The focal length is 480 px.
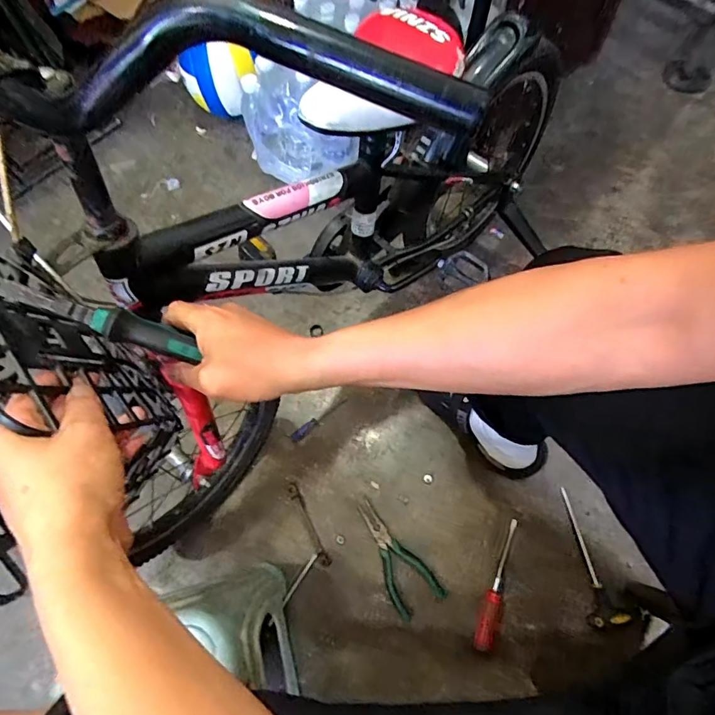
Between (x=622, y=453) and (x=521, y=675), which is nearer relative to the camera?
(x=622, y=453)

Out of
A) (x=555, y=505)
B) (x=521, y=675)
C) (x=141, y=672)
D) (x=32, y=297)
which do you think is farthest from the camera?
(x=555, y=505)

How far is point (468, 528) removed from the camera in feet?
2.579

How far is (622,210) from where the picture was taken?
102.2 cm

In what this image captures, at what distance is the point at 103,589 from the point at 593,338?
303 mm

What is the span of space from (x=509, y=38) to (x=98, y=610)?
2.327 ft

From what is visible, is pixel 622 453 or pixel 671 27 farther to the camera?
pixel 671 27

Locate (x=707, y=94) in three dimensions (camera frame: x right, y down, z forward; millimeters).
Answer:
(806, -606, 1111)

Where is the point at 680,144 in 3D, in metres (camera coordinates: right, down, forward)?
(0.727, -0.481, 1.087)

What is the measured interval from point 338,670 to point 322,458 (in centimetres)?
32.3

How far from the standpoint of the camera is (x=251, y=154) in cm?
113.6

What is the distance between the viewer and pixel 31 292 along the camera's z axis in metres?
0.335

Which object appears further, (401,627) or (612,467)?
(401,627)

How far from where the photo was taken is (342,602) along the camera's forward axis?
0.758m

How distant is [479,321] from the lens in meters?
0.322

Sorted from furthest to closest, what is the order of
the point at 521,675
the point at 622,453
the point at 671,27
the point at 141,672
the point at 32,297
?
the point at 671,27, the point at 521,675, the point at 622,453, the point at 32,297, the point at 141,672

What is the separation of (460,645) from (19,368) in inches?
27.46

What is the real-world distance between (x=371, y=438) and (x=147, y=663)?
653 millimetres

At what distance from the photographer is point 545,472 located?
2.693ft

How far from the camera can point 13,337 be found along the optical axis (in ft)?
1.088

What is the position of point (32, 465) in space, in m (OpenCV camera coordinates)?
(-0.180, 0.060, 0.266)

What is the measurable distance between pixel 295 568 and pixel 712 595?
0.573m

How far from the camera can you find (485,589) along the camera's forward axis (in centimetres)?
75.2
